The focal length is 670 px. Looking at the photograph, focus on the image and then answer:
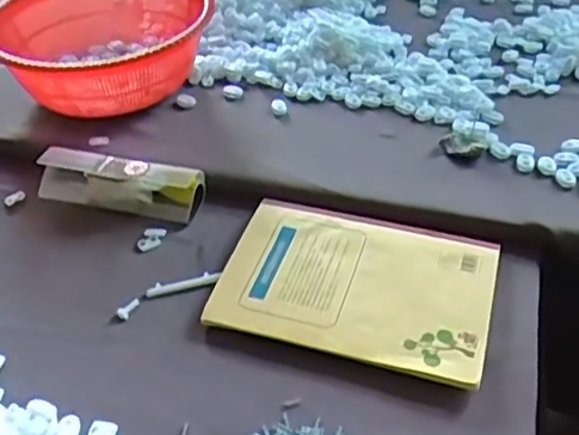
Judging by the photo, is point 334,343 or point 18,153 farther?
point 18,153

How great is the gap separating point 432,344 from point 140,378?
213mm

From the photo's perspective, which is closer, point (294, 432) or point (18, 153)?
point (294, 432)

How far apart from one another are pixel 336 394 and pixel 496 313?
0.140 m

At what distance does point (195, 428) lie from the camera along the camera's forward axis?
17.86 inches

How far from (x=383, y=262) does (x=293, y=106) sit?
23.9 centimetres

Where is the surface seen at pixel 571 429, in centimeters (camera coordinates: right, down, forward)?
(30.7, 23.1, 73.4)

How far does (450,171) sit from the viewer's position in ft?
2.099

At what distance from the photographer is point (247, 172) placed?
2.100ft

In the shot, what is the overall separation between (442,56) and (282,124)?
0.220m

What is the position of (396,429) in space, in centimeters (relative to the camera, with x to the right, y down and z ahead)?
(7.2, 14.2, 45.2)

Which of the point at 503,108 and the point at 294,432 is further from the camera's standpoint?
the point at 503,108

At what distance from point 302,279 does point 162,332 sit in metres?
0.117

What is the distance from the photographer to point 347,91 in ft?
2.410

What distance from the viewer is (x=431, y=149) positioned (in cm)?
65.8

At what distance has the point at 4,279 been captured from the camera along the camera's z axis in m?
0.564

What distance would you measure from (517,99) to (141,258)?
429 mm

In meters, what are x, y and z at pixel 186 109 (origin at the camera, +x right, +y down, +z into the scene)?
(-0.111, -0.116, 0.725)

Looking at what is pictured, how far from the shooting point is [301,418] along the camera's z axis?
0.456 meters

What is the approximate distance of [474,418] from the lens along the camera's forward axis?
0.452 metres

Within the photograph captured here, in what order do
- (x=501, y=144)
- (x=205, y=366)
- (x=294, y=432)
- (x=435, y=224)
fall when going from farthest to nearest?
1. (x=501, y=144)
2. (x=435, y=224)
3. (x=205, y=366)
4. (x=294, y=432)

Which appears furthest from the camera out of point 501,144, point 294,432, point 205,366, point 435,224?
point 501,144

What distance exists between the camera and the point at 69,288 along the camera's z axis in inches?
22.02
